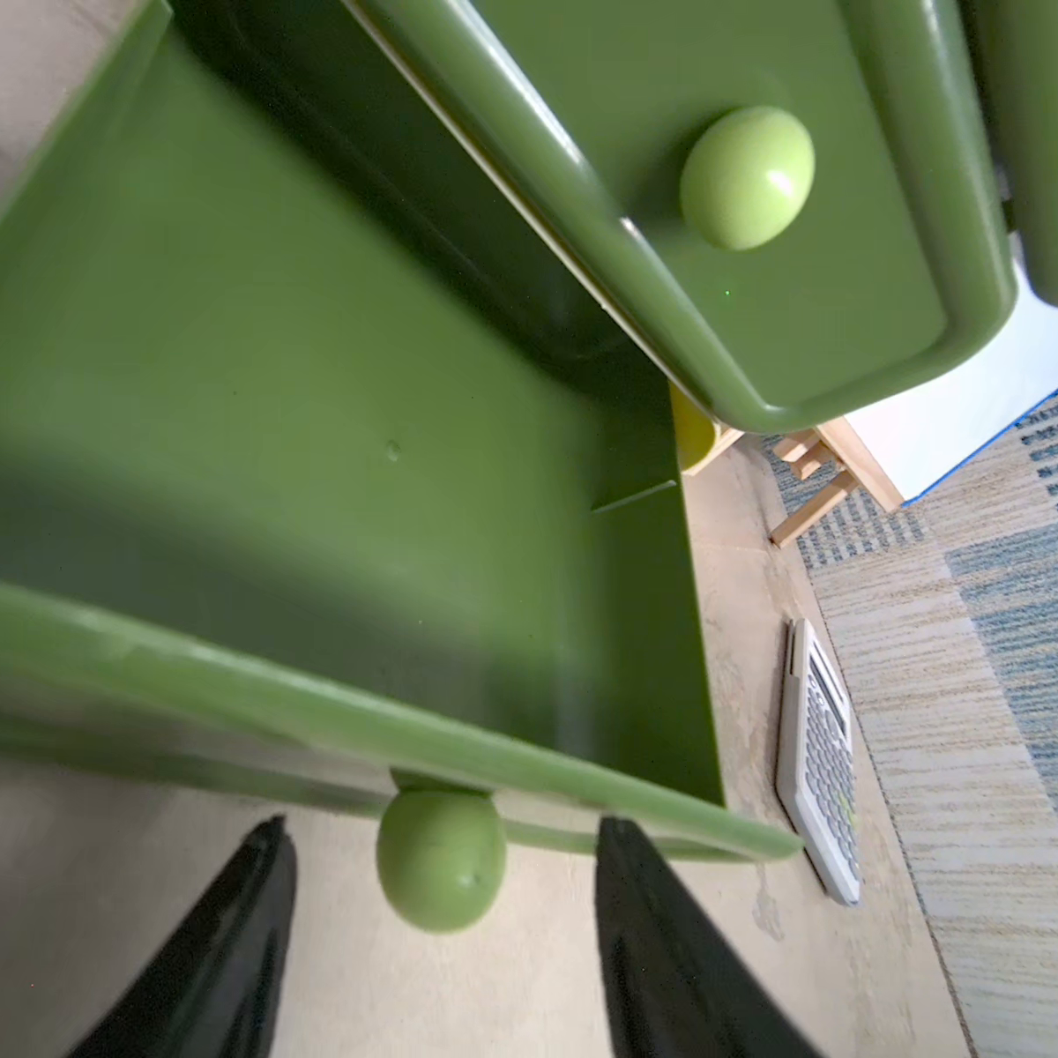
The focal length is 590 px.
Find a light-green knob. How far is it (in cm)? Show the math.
Position in the image: (439, 861)
Edges: (376, 842), (505, 874)
Span in pixels = √((505 − 376)² + (874 − 842)²) = 133 px
Real span ≈ 2.2 cm
Depth = focal length × real span ÷ span in pixels = 590 × 2.2 ÷ 133 = 9.8 cm
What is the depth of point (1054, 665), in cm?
48.4
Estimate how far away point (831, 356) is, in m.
0.15
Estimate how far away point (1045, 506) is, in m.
0.50
